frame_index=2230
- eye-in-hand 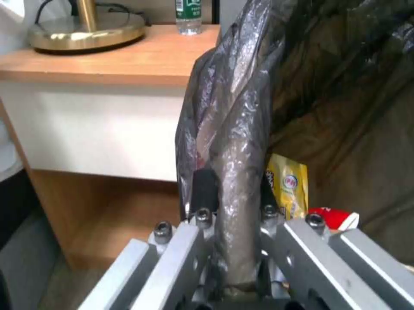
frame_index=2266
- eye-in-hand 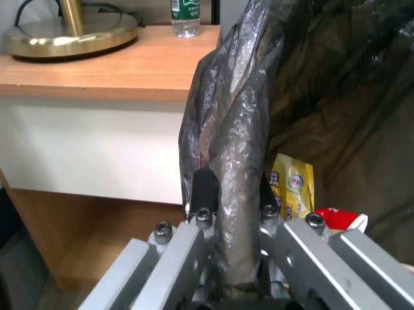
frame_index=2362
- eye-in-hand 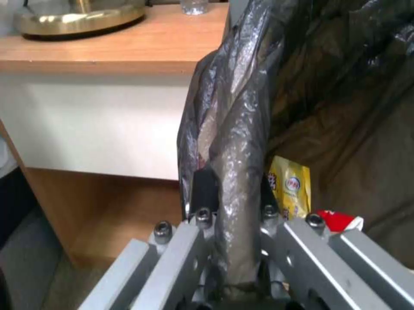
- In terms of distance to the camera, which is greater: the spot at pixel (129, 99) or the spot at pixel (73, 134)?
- The spot at pixel (73, 134).
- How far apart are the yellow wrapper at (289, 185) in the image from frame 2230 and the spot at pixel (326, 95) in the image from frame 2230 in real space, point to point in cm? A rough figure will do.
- 9 centimeters.
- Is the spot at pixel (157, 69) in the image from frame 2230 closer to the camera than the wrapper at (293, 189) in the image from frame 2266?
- No.
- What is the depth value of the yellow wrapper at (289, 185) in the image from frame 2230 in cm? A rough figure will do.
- 26 centimeters.
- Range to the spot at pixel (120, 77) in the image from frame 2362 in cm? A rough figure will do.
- 27 centimeters.
